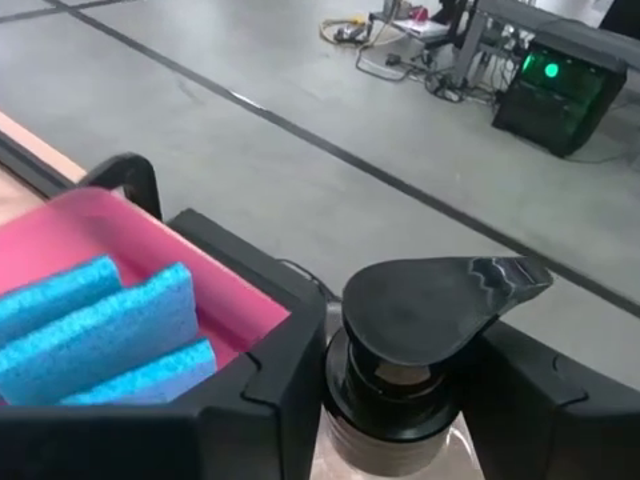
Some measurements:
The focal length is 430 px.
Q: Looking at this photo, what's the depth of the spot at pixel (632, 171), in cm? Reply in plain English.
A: Looking through the camera, the spot at pixel (632, 171) is about 228.1 centimeters away.
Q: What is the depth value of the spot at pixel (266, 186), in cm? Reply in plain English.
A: Measured from the camera, the spot at pixel (266, 186) is 180.8 centimeters away.
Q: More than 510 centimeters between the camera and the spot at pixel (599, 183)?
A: no
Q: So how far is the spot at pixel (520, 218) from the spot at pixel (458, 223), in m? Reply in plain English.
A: The Euclidean distance from the spot at pixel (520, 218) to the spot at pixel (458, 223) measures 0.326 meters.
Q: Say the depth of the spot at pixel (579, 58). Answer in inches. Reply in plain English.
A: The camera sees the spot at pixel (579, 58) at a depth of 80.4 inches.
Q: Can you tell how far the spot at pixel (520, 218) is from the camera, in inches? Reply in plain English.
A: From the viewpoint of this photo, the spot at pixel (520, 218) is 74.3 inches away.
